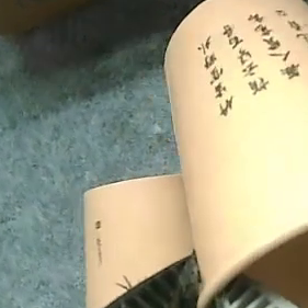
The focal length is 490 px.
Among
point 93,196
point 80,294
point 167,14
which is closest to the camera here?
point 93,196

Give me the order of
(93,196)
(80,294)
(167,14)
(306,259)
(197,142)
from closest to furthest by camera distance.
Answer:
(197,142)
(306,259)
(93,196)
(167,14)
(80,294)

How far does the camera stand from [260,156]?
4.30 inches

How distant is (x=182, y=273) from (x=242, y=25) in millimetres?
71

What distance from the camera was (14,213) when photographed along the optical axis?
28.7 centimetres

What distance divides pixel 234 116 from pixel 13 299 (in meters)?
0.217

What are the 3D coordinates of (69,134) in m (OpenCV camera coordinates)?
(-0.043, -0.010, 0.261)

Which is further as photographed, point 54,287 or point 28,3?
point 54,287

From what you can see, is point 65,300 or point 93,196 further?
point 65,300

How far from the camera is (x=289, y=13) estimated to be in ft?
0.469

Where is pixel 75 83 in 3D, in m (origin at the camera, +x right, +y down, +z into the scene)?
(-0.039, -0.035, 0.258)

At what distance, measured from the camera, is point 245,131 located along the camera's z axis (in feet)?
0.381

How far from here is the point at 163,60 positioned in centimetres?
22.6

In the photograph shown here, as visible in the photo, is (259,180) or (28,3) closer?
(259,180)

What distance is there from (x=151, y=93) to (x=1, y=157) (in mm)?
109

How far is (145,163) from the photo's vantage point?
23.3 centimetres

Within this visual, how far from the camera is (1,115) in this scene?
0.956 feet

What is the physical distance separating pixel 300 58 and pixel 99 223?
8.8 centimetres

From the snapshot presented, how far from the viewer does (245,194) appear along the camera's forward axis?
0.352 ft

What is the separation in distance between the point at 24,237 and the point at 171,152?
109 millimetres

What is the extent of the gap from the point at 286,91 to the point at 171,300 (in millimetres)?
56

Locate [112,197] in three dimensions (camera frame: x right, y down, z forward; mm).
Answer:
(-14, 15, 171)

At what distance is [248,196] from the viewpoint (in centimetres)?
10.6
